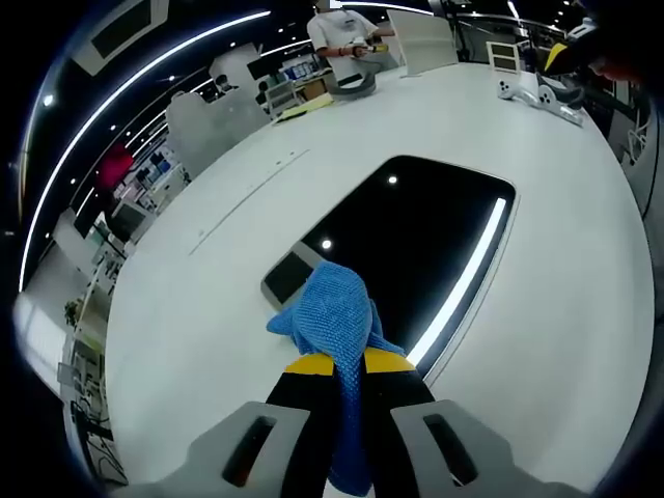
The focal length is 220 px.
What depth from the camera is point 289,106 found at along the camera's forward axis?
102.38 inches

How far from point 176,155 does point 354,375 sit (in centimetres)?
105.7

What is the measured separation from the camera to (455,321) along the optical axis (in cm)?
12.2

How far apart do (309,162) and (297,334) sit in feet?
0.984

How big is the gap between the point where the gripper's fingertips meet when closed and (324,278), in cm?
3.9

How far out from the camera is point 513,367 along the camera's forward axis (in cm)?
9.1

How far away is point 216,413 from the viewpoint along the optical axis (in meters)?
0.130

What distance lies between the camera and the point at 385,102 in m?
0.474

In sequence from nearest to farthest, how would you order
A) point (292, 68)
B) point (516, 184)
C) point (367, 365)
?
point (367, 365) < point (516, 184) < point (292, 68)

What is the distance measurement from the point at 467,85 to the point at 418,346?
75.4 centimetres

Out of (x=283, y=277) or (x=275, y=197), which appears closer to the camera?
(x=283, y=277)

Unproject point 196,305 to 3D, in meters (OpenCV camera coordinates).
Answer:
(-0.186, 0.064, 0.223)

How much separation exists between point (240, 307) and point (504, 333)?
225mm

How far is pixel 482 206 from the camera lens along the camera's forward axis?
16.5 centimetres

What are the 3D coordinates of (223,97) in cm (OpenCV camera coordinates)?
(-56.8, -73.3, 70.8)

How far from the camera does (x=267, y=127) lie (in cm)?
79.2

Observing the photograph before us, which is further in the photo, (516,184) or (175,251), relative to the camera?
(175,251)

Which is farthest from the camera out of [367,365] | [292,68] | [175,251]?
[292,68]

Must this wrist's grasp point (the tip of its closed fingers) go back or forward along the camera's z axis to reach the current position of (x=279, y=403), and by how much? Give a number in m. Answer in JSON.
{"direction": "back", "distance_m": 0.063}

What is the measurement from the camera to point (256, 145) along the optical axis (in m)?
0.596

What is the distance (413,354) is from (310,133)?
508mm

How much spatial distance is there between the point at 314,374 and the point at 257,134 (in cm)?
92.1

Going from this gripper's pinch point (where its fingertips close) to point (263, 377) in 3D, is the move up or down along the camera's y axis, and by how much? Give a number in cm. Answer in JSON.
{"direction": "down", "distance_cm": 4.6}

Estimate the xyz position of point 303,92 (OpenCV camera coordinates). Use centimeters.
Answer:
(-82.4, -318.7, 342.5)

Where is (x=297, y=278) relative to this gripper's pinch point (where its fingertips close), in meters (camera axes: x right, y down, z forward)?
(-0.039, -0.029, 0.062)

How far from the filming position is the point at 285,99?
2493 mm

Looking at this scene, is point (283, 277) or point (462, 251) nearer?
point (462, 251)
